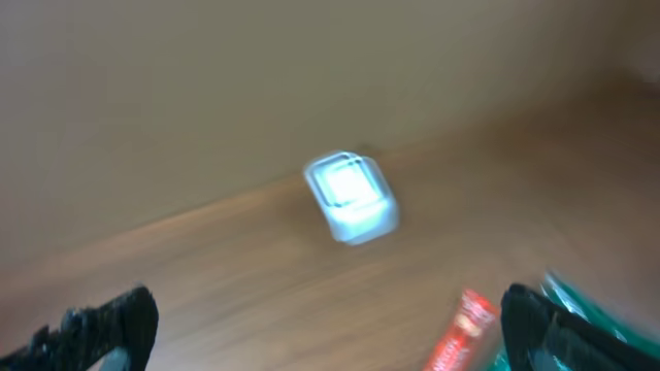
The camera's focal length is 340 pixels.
Sideways and up-down adjustment to point the claw at the small red-and-white packet?

It needs 19.9 centimeters right and 28.8 centimeters down.

How far does the hand have to reach forward to get level with the small red-and-white packet?

26.1 centimeters ahead.

